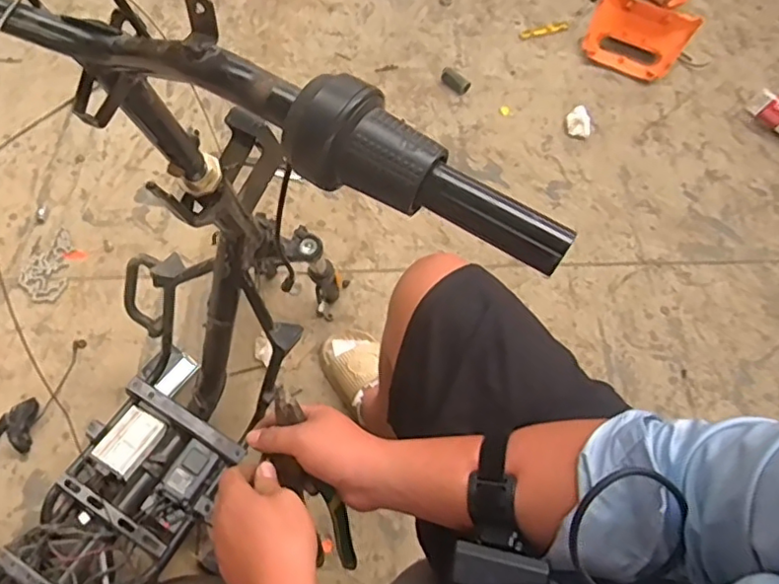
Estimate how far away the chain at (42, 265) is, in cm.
121.5
